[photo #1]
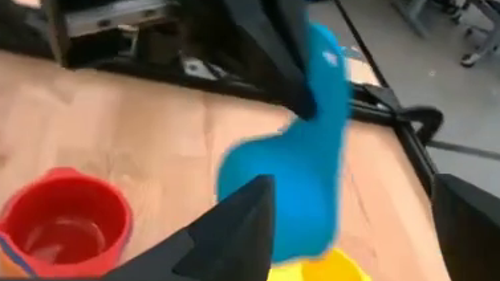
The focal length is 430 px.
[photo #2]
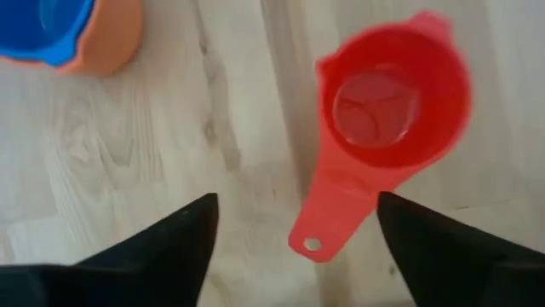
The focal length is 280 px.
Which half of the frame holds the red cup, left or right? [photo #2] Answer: right
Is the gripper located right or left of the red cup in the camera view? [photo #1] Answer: right
